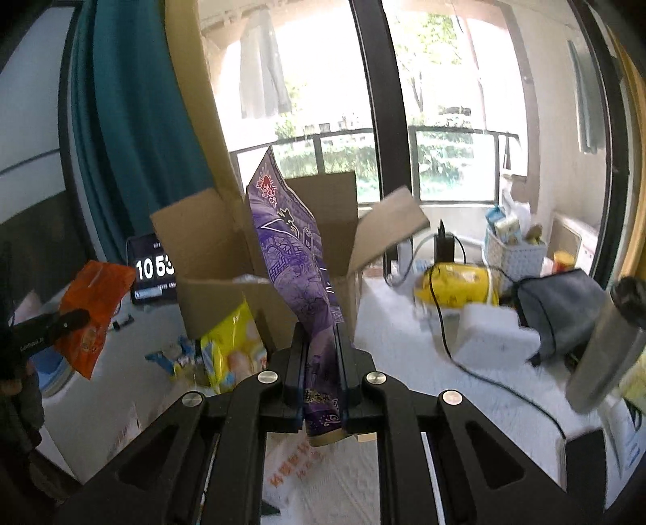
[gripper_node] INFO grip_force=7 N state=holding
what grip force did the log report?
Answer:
The log reported 7 N.
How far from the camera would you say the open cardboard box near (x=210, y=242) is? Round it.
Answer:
18 inches
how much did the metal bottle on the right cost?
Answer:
Can't tell its price from a photo.
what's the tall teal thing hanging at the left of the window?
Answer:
It's a curtain.
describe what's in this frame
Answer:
A gripper holds a purple packet in front of an open cardboard box on a cluttered white table, with snack packets, cables and a bright window around it.
